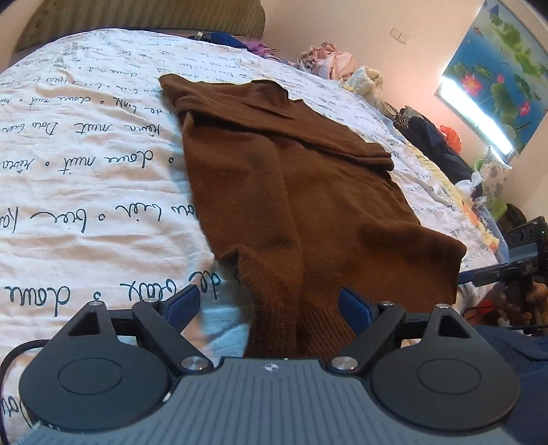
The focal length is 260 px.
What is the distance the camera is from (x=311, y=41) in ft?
6.142

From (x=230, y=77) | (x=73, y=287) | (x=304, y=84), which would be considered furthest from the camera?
(x=304, y=84)

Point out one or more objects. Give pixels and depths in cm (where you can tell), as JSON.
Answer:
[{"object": "brown knit sweater", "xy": [294, 178], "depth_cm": 27.8}, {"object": "green headboard", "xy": [136, 20]}]

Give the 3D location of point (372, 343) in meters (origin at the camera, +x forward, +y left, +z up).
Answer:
(0.068, -0.031, -0.035)

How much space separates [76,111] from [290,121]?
0.318 m

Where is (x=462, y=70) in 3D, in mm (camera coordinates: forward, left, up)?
(1481, -1763, 1452)

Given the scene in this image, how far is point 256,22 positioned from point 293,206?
7.479 feet

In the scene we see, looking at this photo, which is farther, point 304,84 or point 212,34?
point 212,34

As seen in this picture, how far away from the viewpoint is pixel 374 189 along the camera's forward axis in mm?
370

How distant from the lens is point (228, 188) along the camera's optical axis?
8.40 inches

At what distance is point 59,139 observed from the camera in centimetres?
17.5

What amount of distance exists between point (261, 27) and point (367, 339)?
2.596m

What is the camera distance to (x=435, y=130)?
1.044 meters

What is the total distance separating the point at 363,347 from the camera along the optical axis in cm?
6.7

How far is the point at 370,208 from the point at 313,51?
128.6 centimetres

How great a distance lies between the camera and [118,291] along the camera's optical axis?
0.129m

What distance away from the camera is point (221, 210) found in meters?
0.199

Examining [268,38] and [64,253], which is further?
[268,38]
